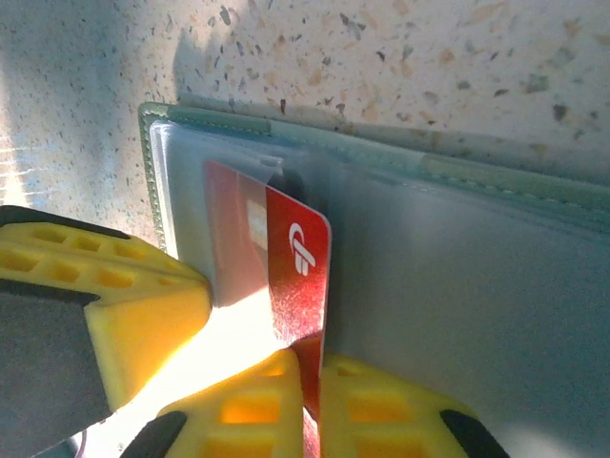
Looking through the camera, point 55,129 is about 20.7 cm away.
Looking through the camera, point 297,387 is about 7.2 cm away.
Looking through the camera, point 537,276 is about 6.4 cm away.
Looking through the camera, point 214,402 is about 6.7 cm away.
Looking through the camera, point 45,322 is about 8.8 cm away.
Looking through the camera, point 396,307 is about 8.4 cm away.
